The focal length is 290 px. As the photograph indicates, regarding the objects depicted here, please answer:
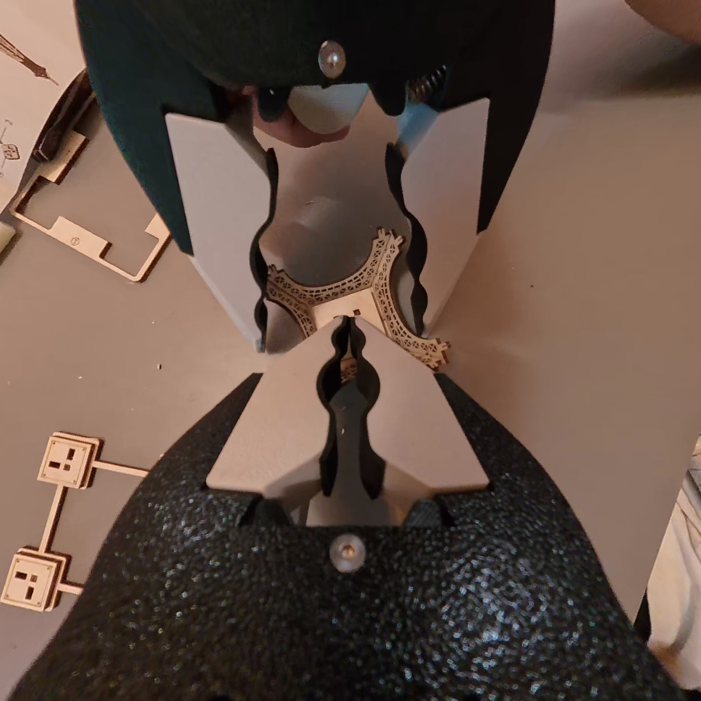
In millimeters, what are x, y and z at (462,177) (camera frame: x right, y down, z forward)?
(34, -53, 90)

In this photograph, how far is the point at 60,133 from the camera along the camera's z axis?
6.84 inches

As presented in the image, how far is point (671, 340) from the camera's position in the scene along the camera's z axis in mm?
162

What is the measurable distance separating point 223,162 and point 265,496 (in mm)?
86

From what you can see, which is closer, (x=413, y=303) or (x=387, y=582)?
(x=387, y=582)

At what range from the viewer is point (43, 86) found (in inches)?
6.18

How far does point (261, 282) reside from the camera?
11.2cm

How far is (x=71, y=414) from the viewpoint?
0.16m

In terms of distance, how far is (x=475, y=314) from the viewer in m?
0.17

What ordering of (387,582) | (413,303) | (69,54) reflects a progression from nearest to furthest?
1. (387,582)
2. (413,303)
3. (69,54)

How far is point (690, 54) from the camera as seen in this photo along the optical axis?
0.18 m

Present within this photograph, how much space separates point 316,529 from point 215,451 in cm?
3.3

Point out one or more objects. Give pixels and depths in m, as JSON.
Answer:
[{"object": "printed instruction sheet", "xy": [15, 95], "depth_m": 0.153}]

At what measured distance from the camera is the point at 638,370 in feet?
0.53

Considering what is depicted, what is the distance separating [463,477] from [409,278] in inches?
4.88

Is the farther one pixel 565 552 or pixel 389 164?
pixel 389 164

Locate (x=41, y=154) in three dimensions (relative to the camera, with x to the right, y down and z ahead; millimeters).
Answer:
(-177, -112, 169)

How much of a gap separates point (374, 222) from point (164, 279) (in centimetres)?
12.6
